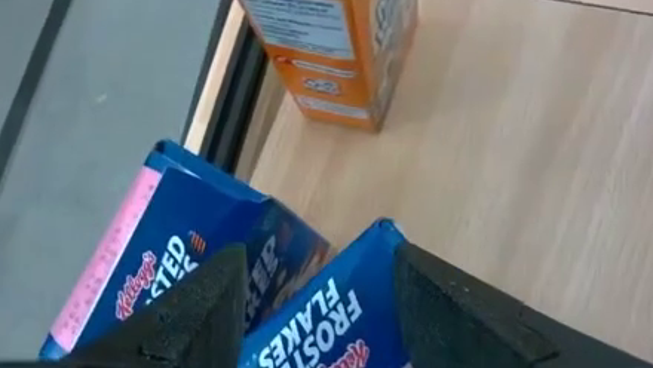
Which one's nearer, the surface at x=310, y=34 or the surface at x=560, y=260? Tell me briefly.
The surface at x=310, y=34 sits closer.
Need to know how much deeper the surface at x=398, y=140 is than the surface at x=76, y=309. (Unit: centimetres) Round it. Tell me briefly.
Something like 13 cm.
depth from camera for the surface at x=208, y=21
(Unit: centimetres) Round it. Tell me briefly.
It's about 135 cm away.
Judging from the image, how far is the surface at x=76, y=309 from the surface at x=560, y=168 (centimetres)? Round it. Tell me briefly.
About 21 cm.
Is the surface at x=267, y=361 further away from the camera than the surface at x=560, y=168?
No.
